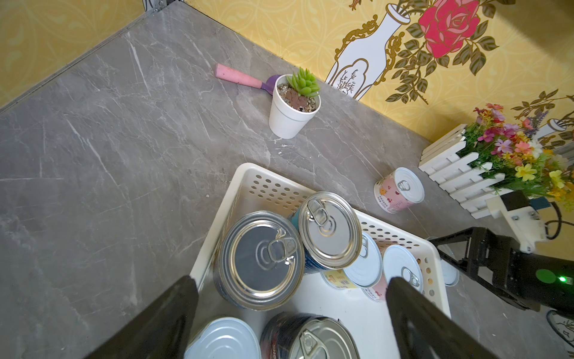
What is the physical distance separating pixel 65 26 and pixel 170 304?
0.517m

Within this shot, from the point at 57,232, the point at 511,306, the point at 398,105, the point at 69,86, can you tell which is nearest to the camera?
the point at 57,232

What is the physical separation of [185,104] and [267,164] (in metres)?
0.184

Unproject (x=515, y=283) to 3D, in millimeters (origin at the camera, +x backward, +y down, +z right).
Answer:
(-257, 132, 292)

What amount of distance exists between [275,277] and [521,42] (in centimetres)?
69.3

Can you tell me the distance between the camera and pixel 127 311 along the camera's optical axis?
224 mm

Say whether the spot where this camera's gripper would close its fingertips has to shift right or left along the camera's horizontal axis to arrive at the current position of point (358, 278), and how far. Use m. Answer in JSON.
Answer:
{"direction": "right", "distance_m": 0.097}

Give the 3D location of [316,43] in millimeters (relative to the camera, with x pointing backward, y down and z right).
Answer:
(-535, -326, 74)

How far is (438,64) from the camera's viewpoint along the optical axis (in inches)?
20.16

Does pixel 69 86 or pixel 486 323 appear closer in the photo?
pixel 69 86

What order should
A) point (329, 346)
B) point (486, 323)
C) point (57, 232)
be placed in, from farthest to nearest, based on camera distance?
point (486, 323) > point (57, 232) > point (329, 346)

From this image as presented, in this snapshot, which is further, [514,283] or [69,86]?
[69,86]

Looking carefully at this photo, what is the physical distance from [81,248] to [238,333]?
206mm

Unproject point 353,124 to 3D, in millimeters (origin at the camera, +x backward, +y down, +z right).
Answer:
(-540, -126, 176)

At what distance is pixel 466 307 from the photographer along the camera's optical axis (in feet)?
1.313

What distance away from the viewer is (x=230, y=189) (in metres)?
0.245

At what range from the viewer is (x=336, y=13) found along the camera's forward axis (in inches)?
18.77

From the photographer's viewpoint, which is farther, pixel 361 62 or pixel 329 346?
pixel 361 62

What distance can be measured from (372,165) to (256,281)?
0.402m

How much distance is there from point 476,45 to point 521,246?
439 millimetres

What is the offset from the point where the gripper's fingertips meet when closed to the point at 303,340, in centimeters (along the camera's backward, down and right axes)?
(-8.4, 8.8, 1.4)

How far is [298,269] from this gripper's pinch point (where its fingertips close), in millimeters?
117

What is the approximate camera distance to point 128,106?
0.332 metres

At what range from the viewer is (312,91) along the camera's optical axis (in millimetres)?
359

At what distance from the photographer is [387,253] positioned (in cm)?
31.1

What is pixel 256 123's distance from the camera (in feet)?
1.367

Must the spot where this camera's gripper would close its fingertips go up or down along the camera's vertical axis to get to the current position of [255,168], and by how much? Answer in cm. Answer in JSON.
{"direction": "up", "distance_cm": 5.7}
